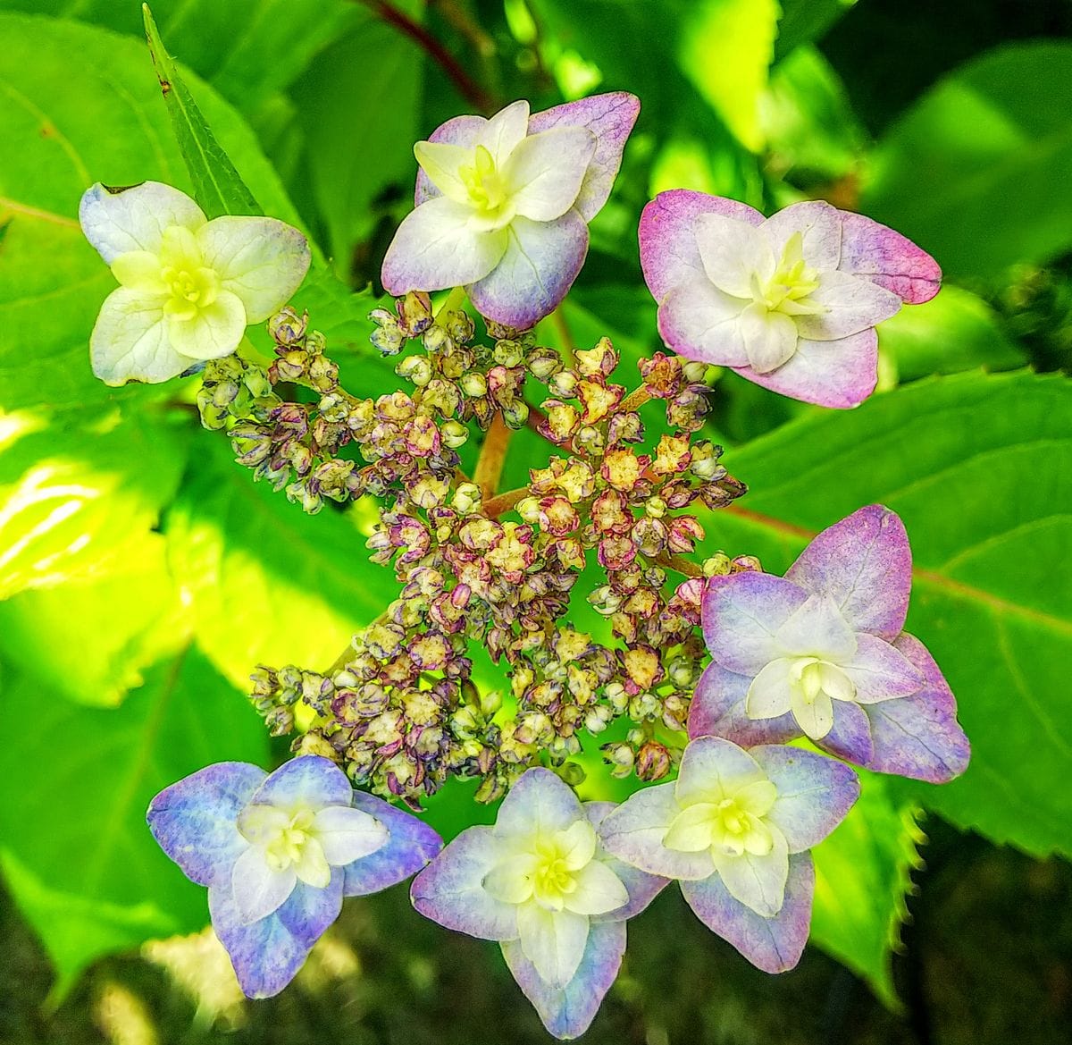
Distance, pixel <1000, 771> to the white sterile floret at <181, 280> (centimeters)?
13 cm
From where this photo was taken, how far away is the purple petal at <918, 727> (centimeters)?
17 cm
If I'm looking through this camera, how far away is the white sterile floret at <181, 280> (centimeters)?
17 cm
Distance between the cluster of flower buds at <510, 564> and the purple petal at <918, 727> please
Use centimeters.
5 cm
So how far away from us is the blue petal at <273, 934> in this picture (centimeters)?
18 cm
